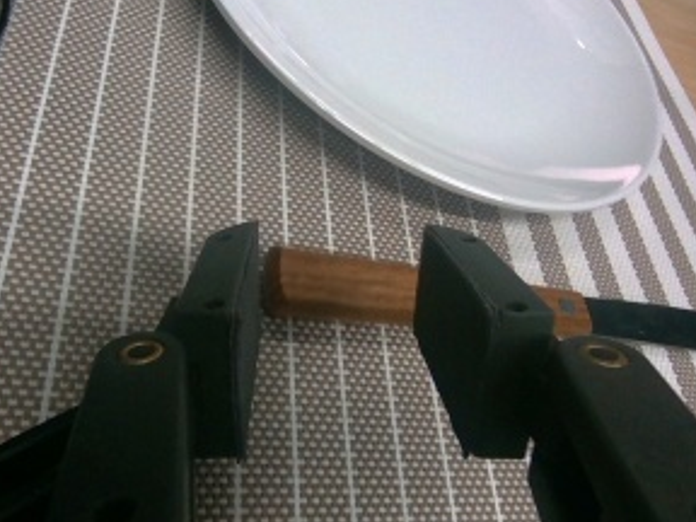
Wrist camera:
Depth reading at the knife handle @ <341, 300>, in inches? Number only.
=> 4.8
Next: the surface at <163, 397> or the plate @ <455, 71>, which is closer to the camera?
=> surface at <163, 397>
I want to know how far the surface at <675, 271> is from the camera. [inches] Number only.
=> 8.2
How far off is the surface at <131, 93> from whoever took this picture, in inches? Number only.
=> 5.3
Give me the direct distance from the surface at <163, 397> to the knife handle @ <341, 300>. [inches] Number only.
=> 2.6
